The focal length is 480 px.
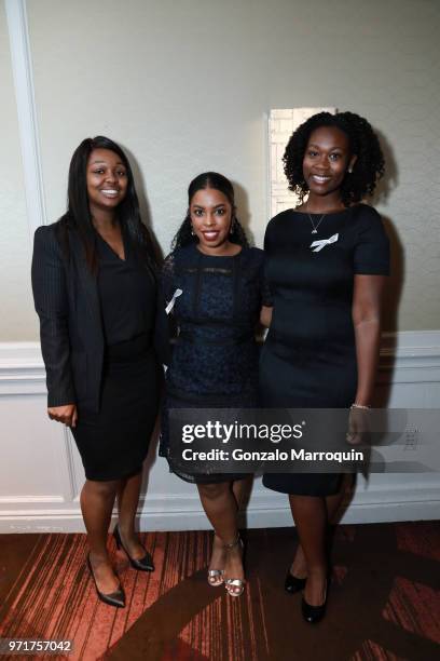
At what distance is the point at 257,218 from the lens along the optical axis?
2.05 meters

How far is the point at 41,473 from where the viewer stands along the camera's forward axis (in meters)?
2.30

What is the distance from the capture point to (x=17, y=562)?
215 cm

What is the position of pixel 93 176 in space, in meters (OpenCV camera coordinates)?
(-0.44, -0.53, 1.65)

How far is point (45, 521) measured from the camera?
233 cm

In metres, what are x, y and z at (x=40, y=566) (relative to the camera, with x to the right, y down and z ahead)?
(-0.80, 1.05, 2.13)

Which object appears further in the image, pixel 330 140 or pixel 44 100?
pixel 44 100

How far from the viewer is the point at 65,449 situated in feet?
7.41

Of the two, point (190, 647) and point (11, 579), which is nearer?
point (190, 647)

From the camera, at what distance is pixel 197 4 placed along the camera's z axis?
73.2 inches

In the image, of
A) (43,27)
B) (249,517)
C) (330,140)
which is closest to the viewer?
(330,140)

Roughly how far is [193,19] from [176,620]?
2.31m

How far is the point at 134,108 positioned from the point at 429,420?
1.90m

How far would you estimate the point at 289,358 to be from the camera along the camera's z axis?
1.70m

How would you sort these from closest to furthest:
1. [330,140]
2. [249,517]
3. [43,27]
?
1. [330,140]
2. [43,27]
3. [249,517]

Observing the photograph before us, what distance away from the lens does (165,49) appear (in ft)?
6.19

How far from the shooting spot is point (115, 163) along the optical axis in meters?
1.67

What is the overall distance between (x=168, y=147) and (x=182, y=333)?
0.79 m

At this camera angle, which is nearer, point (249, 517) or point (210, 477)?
point (210, 477)

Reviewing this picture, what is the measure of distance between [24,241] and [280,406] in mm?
1294

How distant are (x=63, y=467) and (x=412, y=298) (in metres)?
1.80

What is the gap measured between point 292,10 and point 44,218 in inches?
51.0

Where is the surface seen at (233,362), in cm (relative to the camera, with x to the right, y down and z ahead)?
(5, 12, 173)
